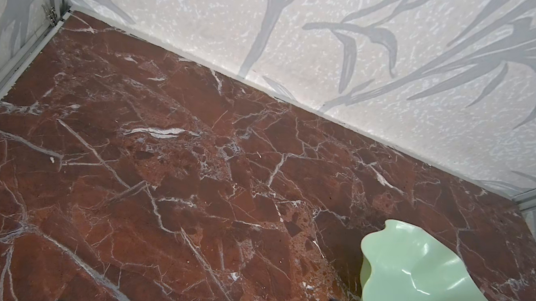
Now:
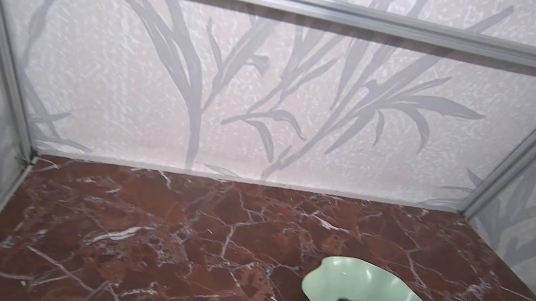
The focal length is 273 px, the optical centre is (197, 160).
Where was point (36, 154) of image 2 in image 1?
[67, 9]
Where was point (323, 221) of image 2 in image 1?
[379, 175]
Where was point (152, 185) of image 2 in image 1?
[201, 84]
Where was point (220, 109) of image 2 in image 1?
[309, 7]
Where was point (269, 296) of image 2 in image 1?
[311, 240]
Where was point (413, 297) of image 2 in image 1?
[465, 282]
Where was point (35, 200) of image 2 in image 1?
[66, 66]
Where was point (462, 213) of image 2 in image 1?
[518, 203]
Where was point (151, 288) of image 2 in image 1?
[191, 200]
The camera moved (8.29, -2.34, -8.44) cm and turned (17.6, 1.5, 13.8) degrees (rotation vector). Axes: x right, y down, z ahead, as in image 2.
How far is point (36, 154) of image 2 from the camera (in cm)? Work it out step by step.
In image 1: (67, 9)
Lens distortion: small, but non-square pixels can throw off triangulation
Depth: about 65.4 cm
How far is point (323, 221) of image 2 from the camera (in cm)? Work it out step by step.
In image 1: (379, 175)
Lens distortion: small
Corrected for the turn = (379, 175) rotated by (-17.6, -1.5, -13.8) degrees = (384, 216)
Disparity in x = 384 - 323 = 61 px
Pixels from centre = 384 - 197 = 187 px
Depth = (focal length * move right - pixels from centre * move ahead) / disparity = (273 * 8.29 - 187 * (-8.44)) / 61 = (2263.17 - (-1578.28)) / 61 = 3841.45 / 61 = 63.0 cm
